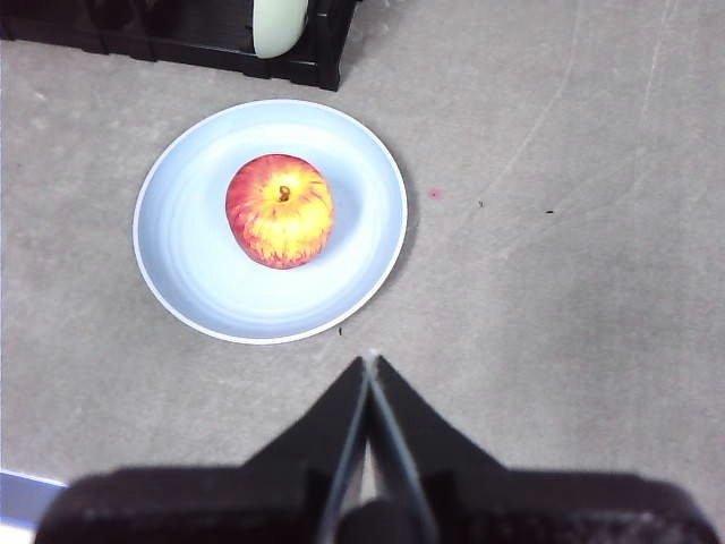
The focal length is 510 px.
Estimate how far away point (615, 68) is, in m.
0.442
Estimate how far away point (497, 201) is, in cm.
39.9
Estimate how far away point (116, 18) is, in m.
0.437
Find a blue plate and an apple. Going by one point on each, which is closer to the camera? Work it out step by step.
Blue plate: pixel (199, 274), depth ≈ 38.0 cm
Apple: pixel (280, 210), depth ≈ 32.4 cm
Depths: 32.4 < 38.0
Closer: apple
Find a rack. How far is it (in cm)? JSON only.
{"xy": [205, 33], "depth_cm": 46.0}
